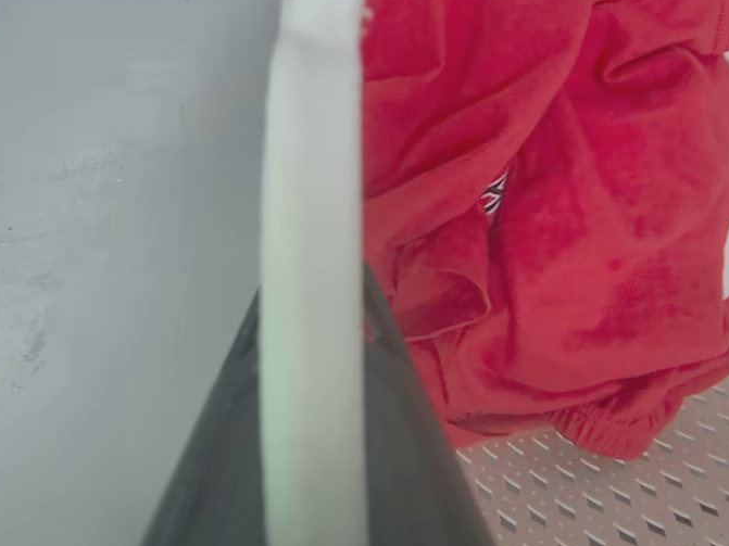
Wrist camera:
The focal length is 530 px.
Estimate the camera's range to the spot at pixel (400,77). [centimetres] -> 21.6
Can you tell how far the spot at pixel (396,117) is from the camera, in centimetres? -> 21.6
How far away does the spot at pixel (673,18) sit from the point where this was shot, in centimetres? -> 22.2
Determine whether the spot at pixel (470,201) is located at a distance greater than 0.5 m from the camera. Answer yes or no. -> no
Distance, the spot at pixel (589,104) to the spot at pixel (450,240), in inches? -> 3.2
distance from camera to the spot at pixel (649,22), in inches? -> 8.7
